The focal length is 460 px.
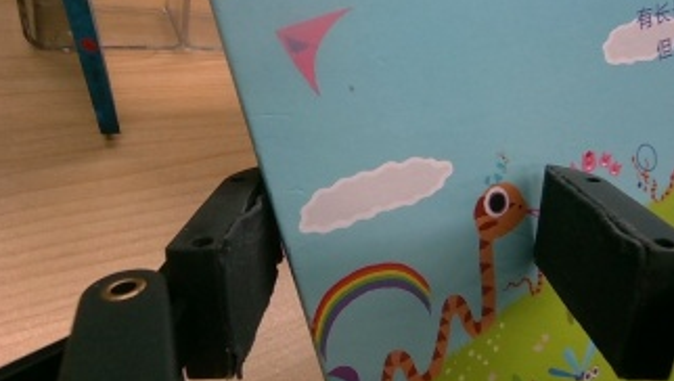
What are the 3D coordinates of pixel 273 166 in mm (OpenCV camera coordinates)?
(-11, -4, 78)

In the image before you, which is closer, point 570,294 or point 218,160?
point 570,294

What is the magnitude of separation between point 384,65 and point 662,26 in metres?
0.067

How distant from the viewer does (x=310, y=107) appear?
0.253 feet

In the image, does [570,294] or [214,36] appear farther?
[214,36]

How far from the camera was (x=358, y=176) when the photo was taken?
0.267 feet

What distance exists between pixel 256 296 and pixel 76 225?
14.3 cm

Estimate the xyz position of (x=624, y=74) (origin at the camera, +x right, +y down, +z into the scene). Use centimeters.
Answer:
(6.3, -2.5, 9.4)

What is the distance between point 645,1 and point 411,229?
72 mm

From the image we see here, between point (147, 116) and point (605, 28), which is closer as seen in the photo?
point (605, 28)

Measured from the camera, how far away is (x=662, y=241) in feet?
0.203

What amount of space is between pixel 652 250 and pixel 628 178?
4.6 centimetres

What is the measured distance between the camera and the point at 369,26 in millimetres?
77

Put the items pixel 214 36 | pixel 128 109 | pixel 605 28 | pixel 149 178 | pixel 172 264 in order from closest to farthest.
1. pixel 172 264
2. pixel 605 28
3. pixel 149 178
4. pixel 128 109
5. pixel 214 36

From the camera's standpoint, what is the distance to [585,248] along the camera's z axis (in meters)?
0.074

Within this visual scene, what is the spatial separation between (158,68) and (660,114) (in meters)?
0.258

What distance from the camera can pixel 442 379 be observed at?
0.092 metres

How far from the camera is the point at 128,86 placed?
0.255 m

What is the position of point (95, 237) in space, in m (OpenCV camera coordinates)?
(-0.097, 0.019, 0.190)

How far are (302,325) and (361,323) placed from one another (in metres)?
0.108

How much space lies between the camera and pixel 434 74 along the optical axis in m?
0.082

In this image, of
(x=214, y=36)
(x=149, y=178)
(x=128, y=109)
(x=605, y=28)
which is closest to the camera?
(x=605, y=28)

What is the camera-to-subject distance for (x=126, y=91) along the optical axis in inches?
9.92
